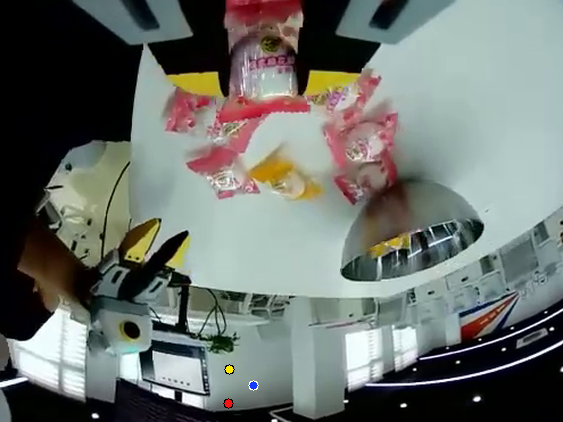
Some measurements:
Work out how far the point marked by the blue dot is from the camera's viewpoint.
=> The distance from the camera to the point marked by the blue dot is 395 cm.
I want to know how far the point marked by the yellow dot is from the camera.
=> The camera sees the point marked by the yellow dot at a depth of 392 cm.
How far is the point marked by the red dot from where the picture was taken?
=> The distance from the camera to the point marked by the red dot is 356 cm.
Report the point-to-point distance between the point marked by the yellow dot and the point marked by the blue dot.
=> Taking depth into account, the point marked by the yellow dot and the point marked by the blue dot are 64 cm apart.
